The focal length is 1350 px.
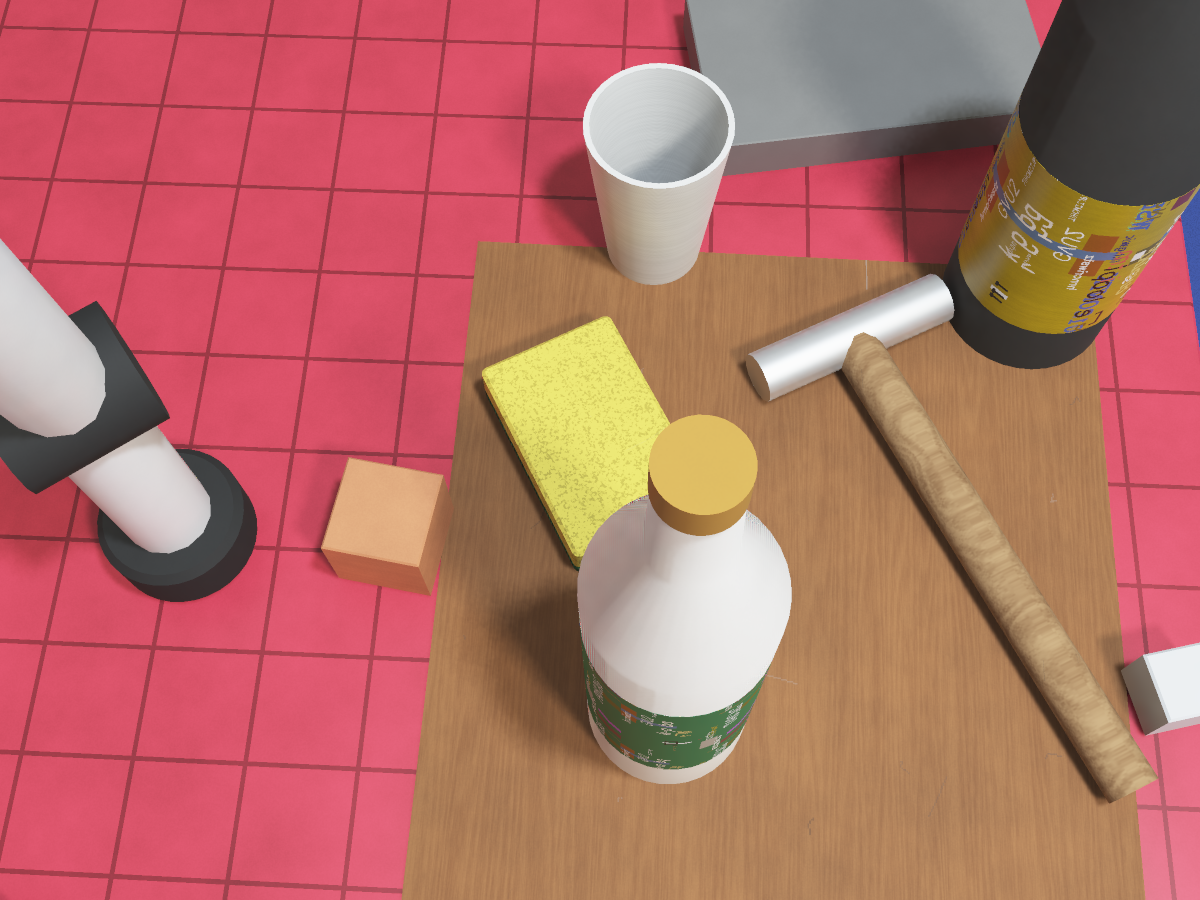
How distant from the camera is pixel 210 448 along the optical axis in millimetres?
705

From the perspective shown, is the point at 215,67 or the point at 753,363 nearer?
the point at 753,363

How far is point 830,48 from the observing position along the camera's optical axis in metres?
0.765

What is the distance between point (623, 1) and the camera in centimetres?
81.8

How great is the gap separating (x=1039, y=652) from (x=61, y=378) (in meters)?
0.443

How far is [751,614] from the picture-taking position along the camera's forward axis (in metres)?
0.446

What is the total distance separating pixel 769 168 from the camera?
0.765 m

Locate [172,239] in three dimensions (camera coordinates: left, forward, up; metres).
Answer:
(0.240, 0.755, 0.118)

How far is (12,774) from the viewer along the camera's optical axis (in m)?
0.639

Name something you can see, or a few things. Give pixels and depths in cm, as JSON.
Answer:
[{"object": "hammer", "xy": [957, 509], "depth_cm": 65.9}, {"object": "sponge", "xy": [578, 426], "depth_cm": 67.7}]

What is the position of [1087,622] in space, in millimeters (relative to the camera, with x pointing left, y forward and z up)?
(-239, 661, -85)

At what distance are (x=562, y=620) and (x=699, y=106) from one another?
0.265 m

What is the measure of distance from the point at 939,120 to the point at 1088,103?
215mm

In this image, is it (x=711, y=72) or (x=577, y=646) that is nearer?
(x=577, y=646)

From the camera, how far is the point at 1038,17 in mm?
809

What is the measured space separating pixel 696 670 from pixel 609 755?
192mm

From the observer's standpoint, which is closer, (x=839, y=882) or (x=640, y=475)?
(x=839, y=882)

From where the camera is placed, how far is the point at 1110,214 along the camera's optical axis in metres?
0.581
